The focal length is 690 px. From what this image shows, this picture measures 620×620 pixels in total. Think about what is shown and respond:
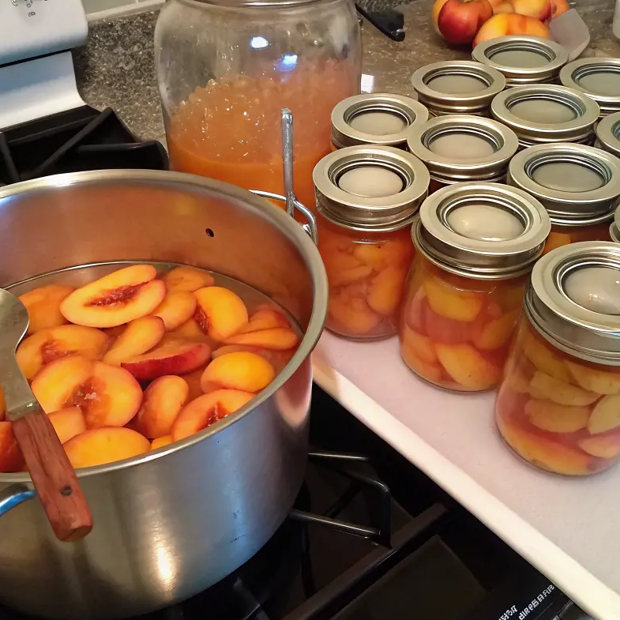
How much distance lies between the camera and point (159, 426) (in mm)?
464

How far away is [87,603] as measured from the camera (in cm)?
40

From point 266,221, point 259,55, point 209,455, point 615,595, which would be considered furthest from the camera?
point 259,55

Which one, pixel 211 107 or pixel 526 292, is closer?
pixel 526 292

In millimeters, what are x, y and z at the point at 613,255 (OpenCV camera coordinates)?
(209, -37, 479)

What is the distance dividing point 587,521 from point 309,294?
0.25 m

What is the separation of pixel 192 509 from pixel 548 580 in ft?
0.87

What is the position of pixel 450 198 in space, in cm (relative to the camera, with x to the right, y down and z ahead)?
(11, -9, 54)

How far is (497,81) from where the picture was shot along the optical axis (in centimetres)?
68

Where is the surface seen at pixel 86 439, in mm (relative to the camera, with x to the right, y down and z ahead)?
(-139, 80, 425)

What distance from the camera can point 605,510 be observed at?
477 millimetres

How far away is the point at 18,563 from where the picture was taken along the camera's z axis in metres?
0.38

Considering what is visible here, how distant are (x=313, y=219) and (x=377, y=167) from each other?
0.10 metres

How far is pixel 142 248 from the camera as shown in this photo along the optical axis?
617 mm

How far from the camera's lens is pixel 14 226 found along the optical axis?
56cm

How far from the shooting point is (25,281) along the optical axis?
607 mm

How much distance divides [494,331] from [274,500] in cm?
23

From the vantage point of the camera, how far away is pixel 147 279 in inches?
23.4

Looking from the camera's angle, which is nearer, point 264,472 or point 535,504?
point 264,472

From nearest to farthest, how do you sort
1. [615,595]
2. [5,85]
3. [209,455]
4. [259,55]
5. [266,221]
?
[209,455] → [615,595] → [266,221] → [259,55] → [5,85]

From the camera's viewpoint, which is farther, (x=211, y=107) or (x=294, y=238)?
(x=211, y=107)

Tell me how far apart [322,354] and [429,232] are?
16 centimetres

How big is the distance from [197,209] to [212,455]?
0.27m
